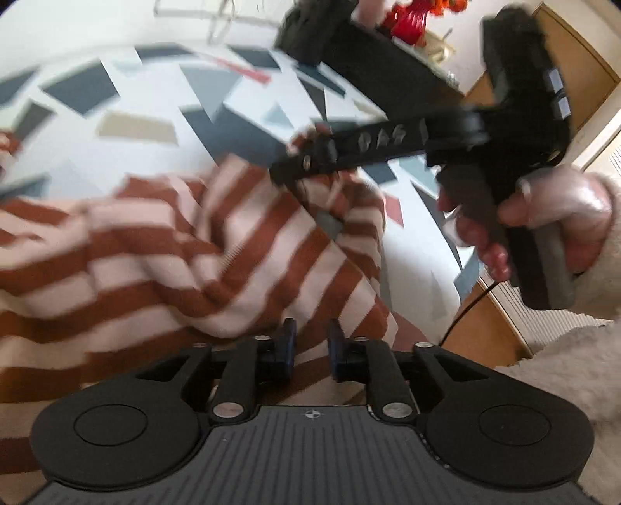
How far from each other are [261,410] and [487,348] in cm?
164.3

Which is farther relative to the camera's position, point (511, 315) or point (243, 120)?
point (511, 315)

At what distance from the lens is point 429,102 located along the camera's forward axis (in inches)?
20.45

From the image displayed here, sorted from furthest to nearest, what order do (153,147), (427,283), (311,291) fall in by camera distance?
(427,283) → (153,147) → (311,291)

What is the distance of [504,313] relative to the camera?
58.88 inches

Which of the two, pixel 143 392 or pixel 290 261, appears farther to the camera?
pixel 290 261

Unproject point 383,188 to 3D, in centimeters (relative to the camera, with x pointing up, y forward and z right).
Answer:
(8.7, 35.6, 9.2)

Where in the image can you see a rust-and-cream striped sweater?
(155, 253)

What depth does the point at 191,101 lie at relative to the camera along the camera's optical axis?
28.2 cm

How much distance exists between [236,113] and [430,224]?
28.4cm

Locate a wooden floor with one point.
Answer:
(489, 330)

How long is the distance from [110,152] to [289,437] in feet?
0.84

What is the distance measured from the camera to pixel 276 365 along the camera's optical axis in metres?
0.09

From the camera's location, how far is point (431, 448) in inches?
1.83

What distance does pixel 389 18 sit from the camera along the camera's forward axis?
50.1 centimetres

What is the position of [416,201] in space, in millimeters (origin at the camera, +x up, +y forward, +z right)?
(77, 380, 145)

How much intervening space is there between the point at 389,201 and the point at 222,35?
44.2 cm

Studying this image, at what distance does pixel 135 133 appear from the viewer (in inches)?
8.64

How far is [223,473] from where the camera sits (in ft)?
0.13
